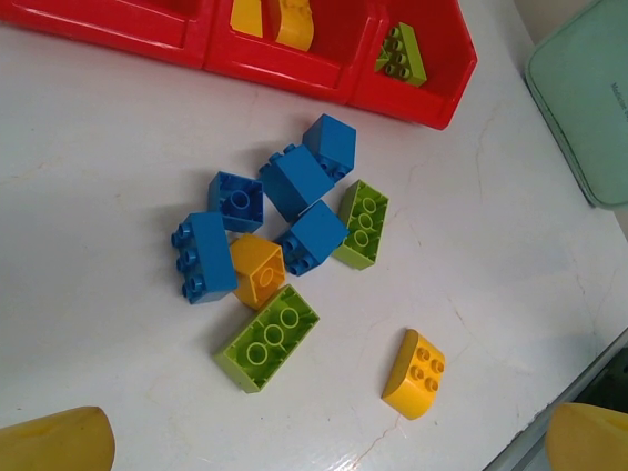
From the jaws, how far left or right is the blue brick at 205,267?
Relative to the jaws, the side-to-side position of the blue brick at 205,267 is 6.7 centimetres left.
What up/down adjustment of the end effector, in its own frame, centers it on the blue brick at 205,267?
The up/down offset of the blue brick at 205,267 from the tool axis, in gripper coordinates, is 3.5 centimetres down.
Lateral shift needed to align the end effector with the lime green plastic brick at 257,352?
The lateral offset of the lime green plastic brick at 257,352 from the gripper fingertips is 4.1 centimetres left.
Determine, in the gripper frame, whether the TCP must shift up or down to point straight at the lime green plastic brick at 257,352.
In the end effector's frame, the vertical direction toward the lime green plastic brick at 257,352 is down.
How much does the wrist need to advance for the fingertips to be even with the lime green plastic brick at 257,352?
The remaining forward travel before the fingers are even with the lime green plastic brick at 257,352 is 14.5 centimetres.
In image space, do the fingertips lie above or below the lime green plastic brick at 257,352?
In the shot, the fingertips are below the lime green plastic brick at 257,352.
